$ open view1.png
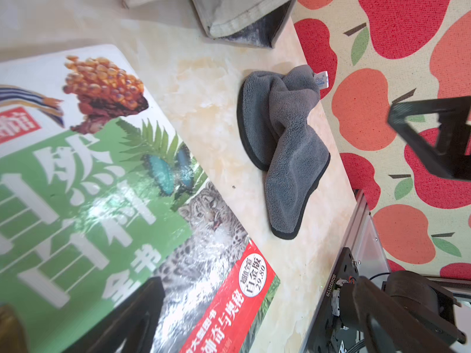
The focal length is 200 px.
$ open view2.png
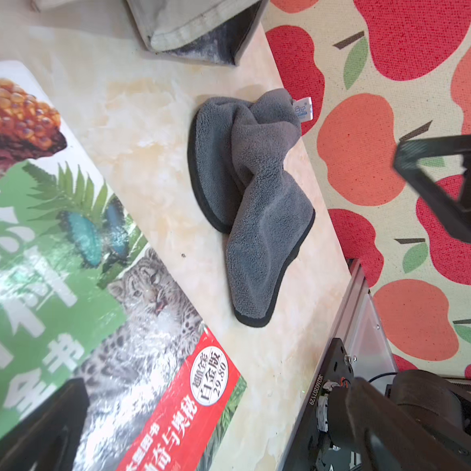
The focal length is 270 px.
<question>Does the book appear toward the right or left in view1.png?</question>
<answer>left</answer>
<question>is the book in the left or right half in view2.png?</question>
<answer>left</answer>
